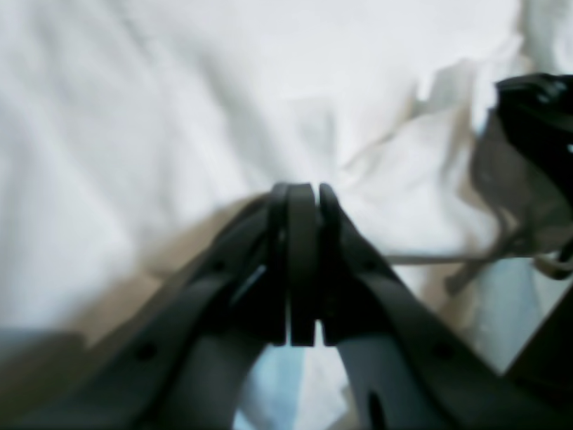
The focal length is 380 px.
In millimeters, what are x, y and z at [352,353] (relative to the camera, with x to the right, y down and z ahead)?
(16, 34, 90)

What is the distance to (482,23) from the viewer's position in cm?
21.4

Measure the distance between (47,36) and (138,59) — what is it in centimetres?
2.4

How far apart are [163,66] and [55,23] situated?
3.0cm

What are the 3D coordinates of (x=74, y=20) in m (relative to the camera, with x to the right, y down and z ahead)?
(-0.062, -0.056, 0.114)

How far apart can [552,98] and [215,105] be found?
171 mm

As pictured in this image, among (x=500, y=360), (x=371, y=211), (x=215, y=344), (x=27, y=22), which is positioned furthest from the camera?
(x=500, y=360)

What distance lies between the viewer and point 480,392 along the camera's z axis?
0.054 metres

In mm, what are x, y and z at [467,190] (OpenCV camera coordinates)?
(92, -13, 191)

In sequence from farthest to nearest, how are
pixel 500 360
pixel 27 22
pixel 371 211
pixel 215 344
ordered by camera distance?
1. pixel 500 360
2. pixel 371 211
3. pixel 27 22
4. pixel 215 344

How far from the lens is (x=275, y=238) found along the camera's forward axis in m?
0.101

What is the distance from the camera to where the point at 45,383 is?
111mm

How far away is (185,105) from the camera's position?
0.129 meters

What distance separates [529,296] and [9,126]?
0.309 m

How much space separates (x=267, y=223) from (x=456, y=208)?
117 mm

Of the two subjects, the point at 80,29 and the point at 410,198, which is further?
the point at 410,198

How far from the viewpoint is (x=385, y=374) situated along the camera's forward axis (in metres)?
0.070

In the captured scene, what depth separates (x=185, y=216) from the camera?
0.413 feet

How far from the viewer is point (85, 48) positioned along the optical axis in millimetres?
116

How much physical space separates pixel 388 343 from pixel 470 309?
189mm

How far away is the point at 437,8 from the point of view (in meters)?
0.196

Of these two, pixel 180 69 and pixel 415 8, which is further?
pixel 415 8

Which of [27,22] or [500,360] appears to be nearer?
[27,22]
